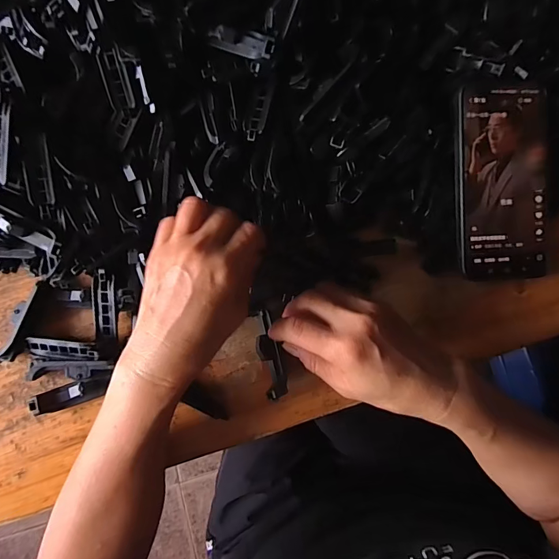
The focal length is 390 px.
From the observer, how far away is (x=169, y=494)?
96.7 centimetres

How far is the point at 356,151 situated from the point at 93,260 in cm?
23.2

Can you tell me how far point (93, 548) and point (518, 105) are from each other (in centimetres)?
46.0

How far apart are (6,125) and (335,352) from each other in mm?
279

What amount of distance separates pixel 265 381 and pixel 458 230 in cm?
20.6

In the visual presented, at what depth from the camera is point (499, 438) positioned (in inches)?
11.39

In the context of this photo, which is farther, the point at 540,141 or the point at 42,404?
the point at 540,141

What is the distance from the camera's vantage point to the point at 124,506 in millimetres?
256

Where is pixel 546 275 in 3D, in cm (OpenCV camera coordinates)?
(23.3, -0.4, 35.0)

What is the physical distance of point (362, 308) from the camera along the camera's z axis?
0.277 metres

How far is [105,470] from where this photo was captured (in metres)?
0.247

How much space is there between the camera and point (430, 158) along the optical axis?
334 mm

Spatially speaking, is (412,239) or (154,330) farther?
(412,239)

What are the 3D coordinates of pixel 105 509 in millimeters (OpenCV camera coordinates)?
(-113, 149, 251)

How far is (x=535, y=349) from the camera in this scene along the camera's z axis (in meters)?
0.618

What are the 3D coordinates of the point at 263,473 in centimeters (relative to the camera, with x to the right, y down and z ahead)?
(-1.9, 21.5, 43.5)

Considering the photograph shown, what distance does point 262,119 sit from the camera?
1.013ft

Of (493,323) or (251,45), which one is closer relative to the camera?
(251,45)

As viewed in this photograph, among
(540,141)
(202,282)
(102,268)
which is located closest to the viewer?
(202,282)

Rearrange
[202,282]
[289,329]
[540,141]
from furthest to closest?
[540,141], [289,329], [202,282]

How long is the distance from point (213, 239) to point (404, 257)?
0.596 ft

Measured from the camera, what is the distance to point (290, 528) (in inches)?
15.06

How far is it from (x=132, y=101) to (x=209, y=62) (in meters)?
0.066
